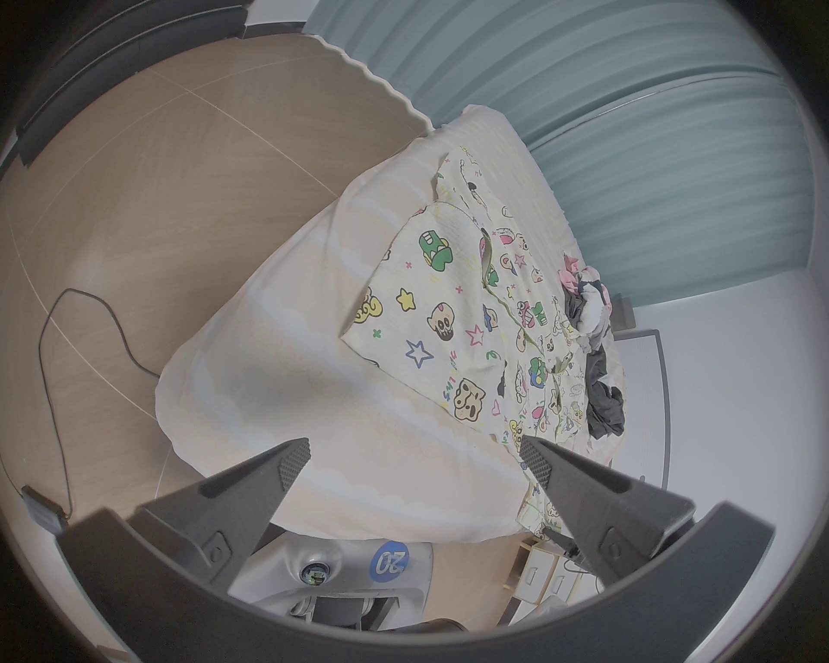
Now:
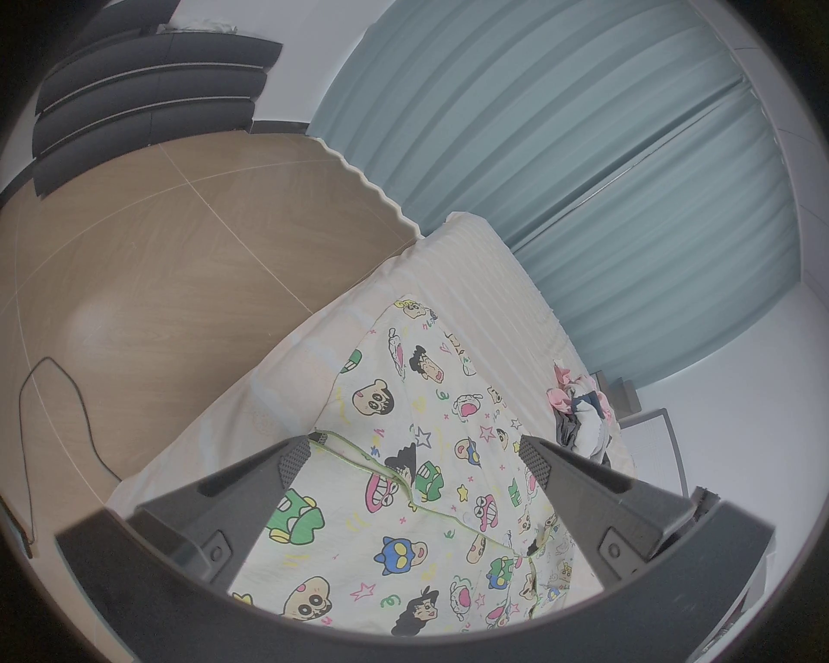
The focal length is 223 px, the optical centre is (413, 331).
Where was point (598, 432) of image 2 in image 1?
[600, 312]
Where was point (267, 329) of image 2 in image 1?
[297, 211]
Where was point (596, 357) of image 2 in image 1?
[599, 268]
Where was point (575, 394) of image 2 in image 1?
[582, 279]
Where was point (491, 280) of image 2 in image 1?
[512, 166]
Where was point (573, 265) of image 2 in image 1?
[587, 172]
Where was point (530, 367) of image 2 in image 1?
[545, 245]
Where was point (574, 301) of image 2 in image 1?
[584, 208]
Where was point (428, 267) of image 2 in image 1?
[463, 141]
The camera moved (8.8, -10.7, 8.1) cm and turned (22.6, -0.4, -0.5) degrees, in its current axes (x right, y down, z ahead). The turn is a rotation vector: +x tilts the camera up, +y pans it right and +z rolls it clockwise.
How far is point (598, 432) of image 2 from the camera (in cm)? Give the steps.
In image 1: (600, 312)
Lens distortion: too large to triangulate
Depth: about 47.7 cm
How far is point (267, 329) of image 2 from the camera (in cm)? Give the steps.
In image 1: (297, 211)
Lens distortion: too large to triangulate
Depth: about 58.1 cm
